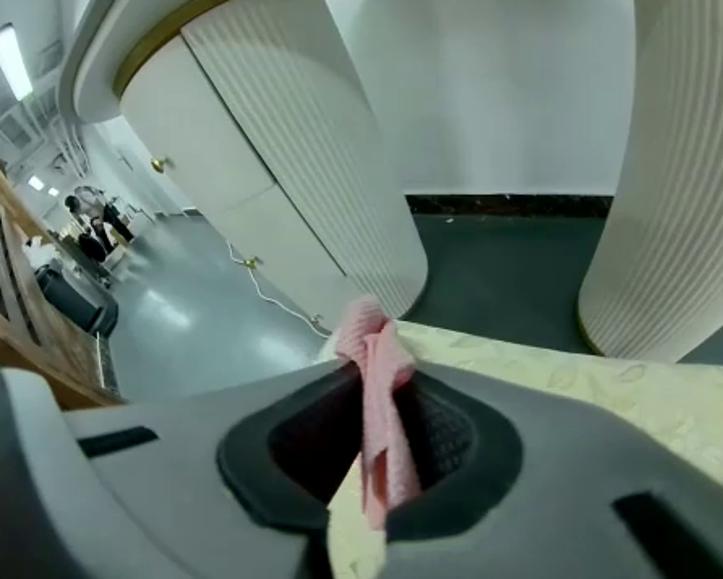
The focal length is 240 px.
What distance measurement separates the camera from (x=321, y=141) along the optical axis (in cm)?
29.9

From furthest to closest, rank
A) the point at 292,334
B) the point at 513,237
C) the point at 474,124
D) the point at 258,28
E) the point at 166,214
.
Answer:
the point at 166,214 > the point at 292,334 > the point at 513,237 > the point at 474,124 > the point at 258,28

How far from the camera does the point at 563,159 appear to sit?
1.519ft

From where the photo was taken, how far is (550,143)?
446mm

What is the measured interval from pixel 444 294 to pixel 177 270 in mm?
1879

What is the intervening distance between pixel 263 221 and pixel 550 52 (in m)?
0.675

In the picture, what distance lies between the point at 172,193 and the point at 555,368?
10.241 ft

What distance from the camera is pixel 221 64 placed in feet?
0.588

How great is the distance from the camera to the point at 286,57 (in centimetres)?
20.6

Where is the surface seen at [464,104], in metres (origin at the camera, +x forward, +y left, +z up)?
(0.470, -0.263, 0.458)

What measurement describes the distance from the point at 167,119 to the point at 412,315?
66.8 centimetres

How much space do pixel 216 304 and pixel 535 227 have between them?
1.365 m

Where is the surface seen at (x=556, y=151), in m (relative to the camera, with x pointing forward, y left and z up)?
(0.454, -0.512, 0.334)

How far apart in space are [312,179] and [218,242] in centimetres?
151.7

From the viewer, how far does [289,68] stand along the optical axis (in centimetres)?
21.7

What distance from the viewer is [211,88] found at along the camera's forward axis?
195 millimetres

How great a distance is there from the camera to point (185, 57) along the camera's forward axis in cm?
15.9

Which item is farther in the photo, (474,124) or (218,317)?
(218,317)

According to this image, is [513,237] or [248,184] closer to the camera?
[248,184]

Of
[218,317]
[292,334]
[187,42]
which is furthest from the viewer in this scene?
[218,317]

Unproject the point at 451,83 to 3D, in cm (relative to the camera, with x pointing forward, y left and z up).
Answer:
(43.5, -22.1, 49.3)

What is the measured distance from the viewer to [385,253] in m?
0.501

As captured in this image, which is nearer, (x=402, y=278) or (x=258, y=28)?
(x=258, y=28)
